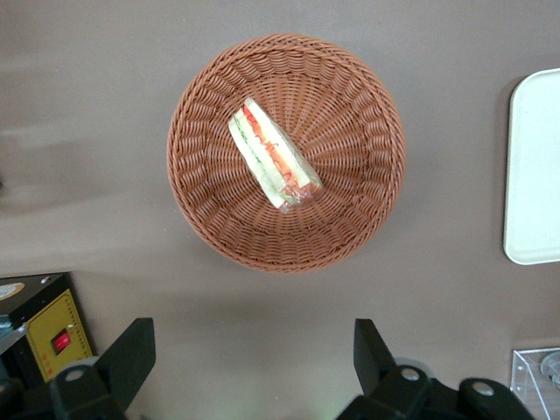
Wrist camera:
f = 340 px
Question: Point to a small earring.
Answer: not in this picture

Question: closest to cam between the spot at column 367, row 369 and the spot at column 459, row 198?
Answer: spot at column 367, row 369

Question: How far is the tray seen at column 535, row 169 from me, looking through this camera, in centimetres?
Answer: 46.0

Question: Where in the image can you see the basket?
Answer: column 346, row 149

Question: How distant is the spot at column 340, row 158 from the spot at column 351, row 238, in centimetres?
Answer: 10.6

